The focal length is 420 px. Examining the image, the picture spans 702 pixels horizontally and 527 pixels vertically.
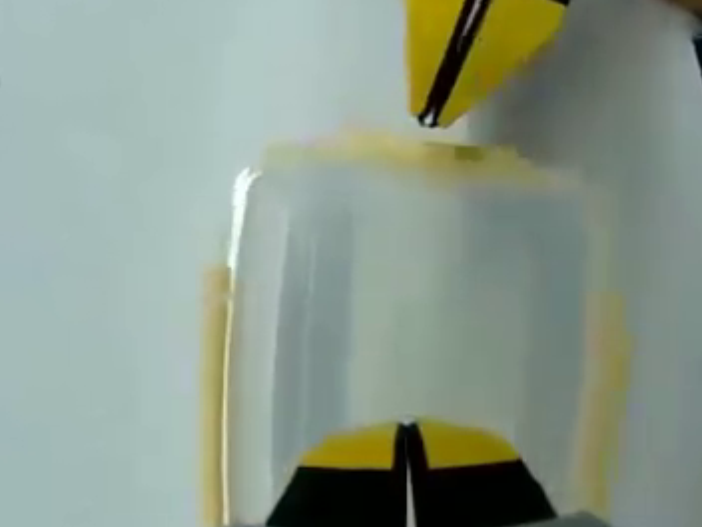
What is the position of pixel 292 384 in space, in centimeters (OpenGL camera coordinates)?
(-3.1, -6.2, -20.8)

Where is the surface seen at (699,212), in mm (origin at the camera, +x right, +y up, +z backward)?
(225, 28, -204)

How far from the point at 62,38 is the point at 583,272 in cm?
40.2

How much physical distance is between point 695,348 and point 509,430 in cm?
13.6

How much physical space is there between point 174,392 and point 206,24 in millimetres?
223

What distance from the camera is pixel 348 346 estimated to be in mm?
209

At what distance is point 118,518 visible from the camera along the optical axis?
0.673 ft

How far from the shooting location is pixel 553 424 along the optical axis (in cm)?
19.9

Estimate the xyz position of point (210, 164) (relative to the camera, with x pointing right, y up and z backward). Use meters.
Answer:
(-0.079, 0.053, -0.221)

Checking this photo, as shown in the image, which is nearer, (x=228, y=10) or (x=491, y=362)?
(x=491, y=362)

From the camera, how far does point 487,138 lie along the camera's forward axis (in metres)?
0.214

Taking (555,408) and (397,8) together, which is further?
(397,8)

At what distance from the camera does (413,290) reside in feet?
0.687

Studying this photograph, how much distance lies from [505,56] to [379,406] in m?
0.169

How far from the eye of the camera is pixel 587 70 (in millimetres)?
215

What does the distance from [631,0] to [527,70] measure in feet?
0.436

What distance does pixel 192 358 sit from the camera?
0.212 meters

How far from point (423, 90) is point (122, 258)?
0.636ft

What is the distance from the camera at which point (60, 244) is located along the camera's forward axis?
0.728ft

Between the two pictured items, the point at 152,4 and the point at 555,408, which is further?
the point at 152,4

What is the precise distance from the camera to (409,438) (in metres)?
0.107
